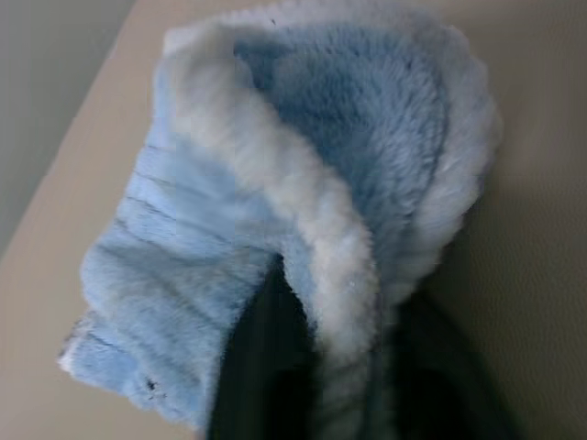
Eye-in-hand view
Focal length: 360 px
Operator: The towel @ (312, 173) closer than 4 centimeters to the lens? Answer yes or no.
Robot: no
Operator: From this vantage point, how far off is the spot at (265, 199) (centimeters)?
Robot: Somewhere near 7.1 centimeters.
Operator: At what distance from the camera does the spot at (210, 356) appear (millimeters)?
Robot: Maybe 86 millimeters.
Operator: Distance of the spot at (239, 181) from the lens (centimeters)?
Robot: Roughly 7.3 centimeters from the viewpoint.
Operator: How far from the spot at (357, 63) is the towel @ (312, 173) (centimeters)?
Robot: Estimated: 3.0 centimeters.
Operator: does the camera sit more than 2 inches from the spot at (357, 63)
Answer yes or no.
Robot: yes
